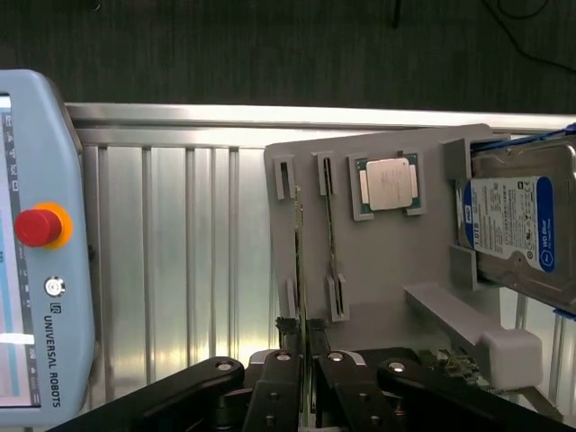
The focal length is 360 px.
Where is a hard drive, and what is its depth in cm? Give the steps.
Position in the image: (517, 204)
Opposite edges: (516, 145), (516, 290)
Span in pixels = 290 - 145 = 145 px
Real span ≈ 10.0 cm
Distance = focal length * real span / span in pixels = 360 * 10.0 / 145 = 24.8 cm
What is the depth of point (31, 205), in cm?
28.2
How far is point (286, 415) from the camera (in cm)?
7.6
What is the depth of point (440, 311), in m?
0.266
